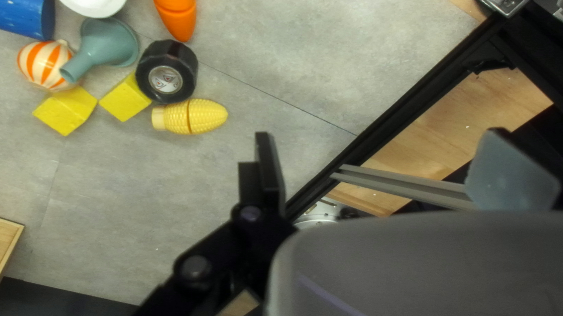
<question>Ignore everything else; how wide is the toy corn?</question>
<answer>Maybe 0.036 meters.</answer>
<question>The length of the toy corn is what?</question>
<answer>Roughly 0.079 meters at its longest.</answer>
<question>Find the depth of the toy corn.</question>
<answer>Its depth is about 0.362 meters.</answer>
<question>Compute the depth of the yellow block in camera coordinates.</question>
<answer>The yellow block sits about 0.349 meters away.</answer>
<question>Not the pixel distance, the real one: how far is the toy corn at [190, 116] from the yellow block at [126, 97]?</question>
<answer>approx 0.064 meters</answer>
